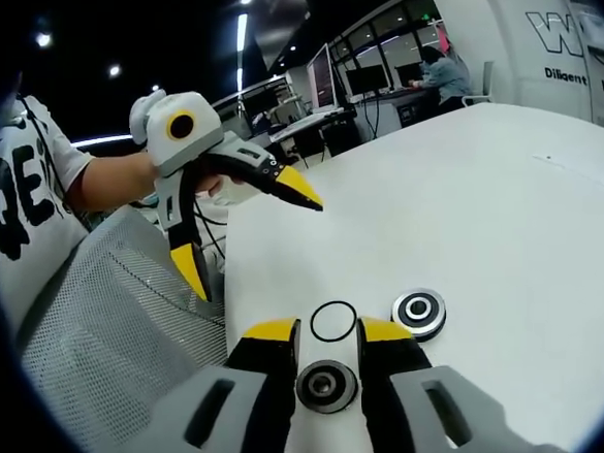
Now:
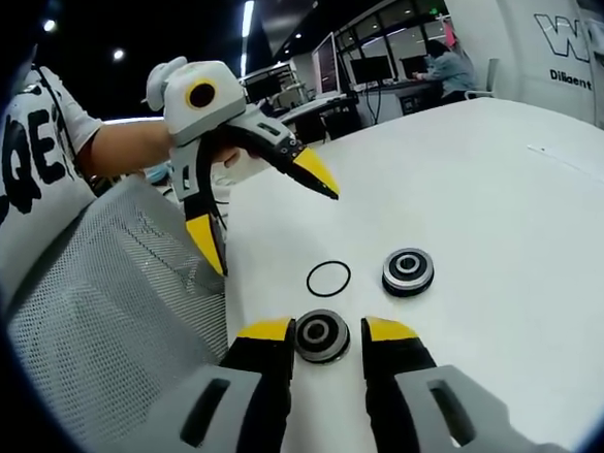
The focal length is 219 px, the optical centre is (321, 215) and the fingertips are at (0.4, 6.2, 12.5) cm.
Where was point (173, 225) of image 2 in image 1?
[167, 256]
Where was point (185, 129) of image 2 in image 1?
[168, 160]
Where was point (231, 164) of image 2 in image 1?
[216, 192]
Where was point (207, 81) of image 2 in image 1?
[185, 112]
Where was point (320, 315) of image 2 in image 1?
[326, 366]
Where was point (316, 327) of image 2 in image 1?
[322, 380]
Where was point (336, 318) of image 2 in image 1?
[342, 368]
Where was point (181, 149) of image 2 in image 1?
[165, 179]
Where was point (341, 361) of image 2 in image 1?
[349, 408]
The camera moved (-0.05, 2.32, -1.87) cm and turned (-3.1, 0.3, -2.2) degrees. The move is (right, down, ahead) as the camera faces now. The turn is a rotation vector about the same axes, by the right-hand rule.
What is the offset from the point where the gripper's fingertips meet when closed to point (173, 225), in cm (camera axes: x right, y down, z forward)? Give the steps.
In image 1: (167, 256)
Lens distortion: too large to triangulate
Depth ≈ 25.6 cm
Right of the camera ≈ -20.8 cm
Down from the camera ≈ 1.4 cm
From the fingertips = (right, down, depth) − fingertips = (-20.8, 1.4, 25.6) − (0.4, 6.2, 12.5) = (-21.2, -4.8, 13.1) cm
If I closed now, would that point be between the fingertips? no
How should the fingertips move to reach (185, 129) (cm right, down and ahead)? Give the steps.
In image 1: (168, 160)
Lens distortion: noticeable, but triangulation still works here
Without the rotation = (168, 160) rotated by (3.1, -0.3, 2.2) degrees = (166, 141)
Shift in x = 166 − 185 = -19 px
Pixels from centre = 166 − 321 = -155 px
Depth = (focal length × move right − pixels from centre × move ahead) / shift = (219 × (-0.05) − (-155) × (-1.87)) / (-19) = (-10.95 − 289.85) / (-19) = -300.8 / (-19) = 15.8 cm
Right of the camera ≈ -12.3 cm
Down from the camera ≈ -7.8 cm
From the fingertips = (right, down, depth) − fingertips = (-12.3, -7.8, 15.8) − (0.4, 6.2, 12.5) = (-12.7, -14.0, 3.3) cm
If I closed now, would that point be between the fingertips? no
